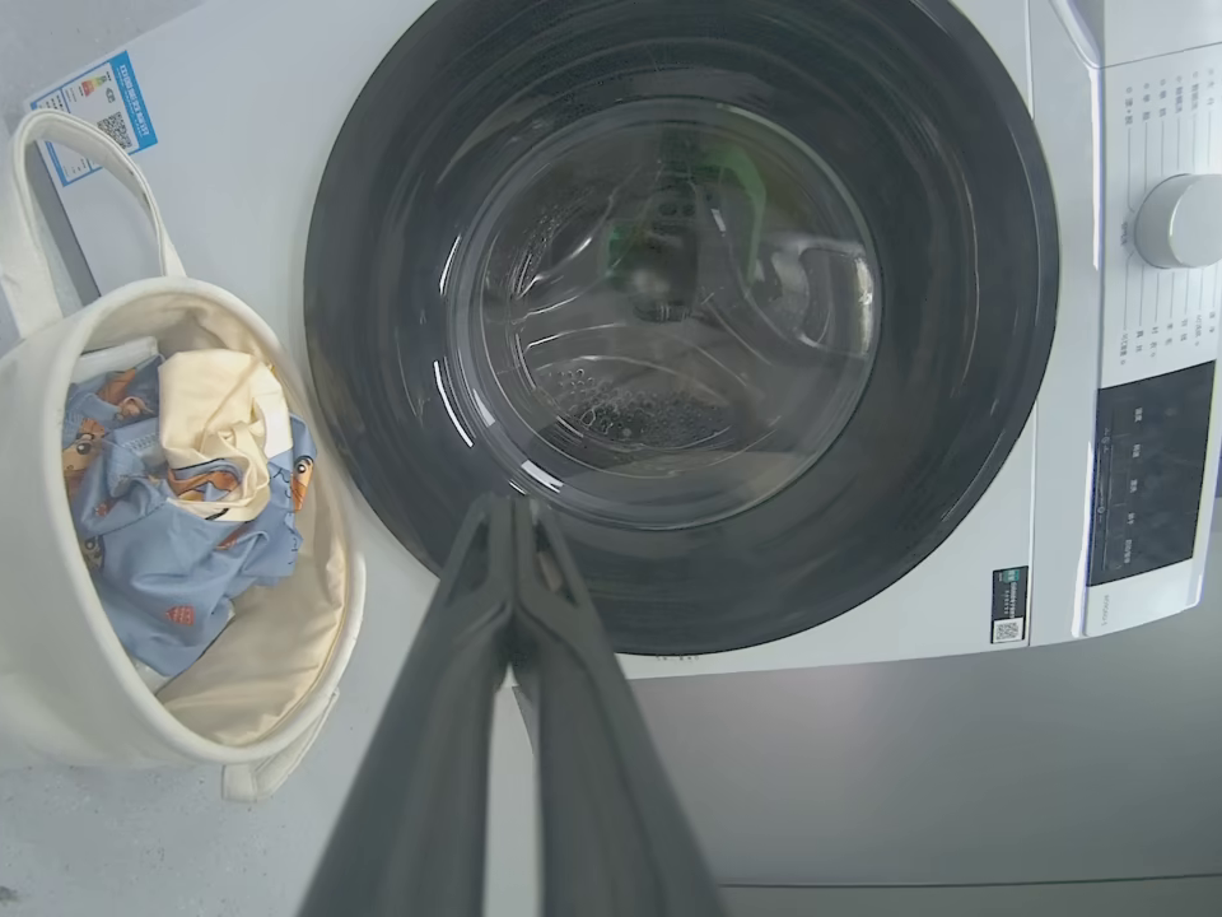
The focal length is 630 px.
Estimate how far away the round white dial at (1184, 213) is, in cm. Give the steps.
Physical size ≈ 6.3 cm
Edges: (1184, 173), (1184, 268)
Apparent size = 268 − 173 = 95 px
Distance from the camera = focal length × physical size / apparent size = 630 × 6.3 / 95 = 41.8 cm
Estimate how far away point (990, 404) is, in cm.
39.5
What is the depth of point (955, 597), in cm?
52.0
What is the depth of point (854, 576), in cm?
43.2
